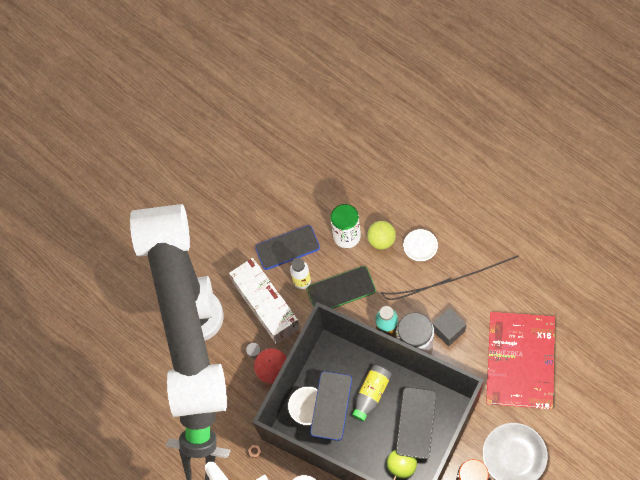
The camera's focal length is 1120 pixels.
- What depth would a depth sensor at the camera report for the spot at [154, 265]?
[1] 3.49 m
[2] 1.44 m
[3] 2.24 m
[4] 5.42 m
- 3
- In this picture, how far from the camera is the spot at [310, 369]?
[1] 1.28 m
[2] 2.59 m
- 2
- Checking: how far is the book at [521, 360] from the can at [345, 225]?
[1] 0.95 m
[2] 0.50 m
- 2
